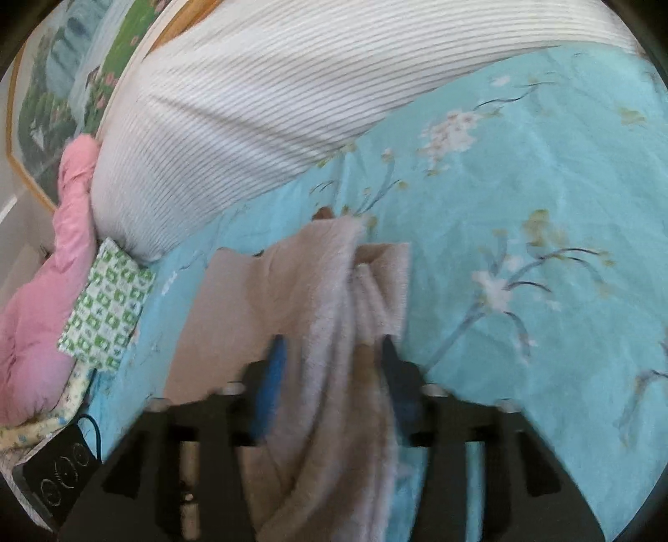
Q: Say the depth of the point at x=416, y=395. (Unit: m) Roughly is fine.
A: 0.08 meters.
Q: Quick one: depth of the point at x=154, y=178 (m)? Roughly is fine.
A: 0.40 meters.
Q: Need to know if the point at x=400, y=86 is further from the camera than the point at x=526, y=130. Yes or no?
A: Yes.
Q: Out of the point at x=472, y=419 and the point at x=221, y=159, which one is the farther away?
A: The point at x=221, y=159.
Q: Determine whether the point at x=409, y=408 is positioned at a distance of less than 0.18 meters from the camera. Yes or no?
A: Yes.
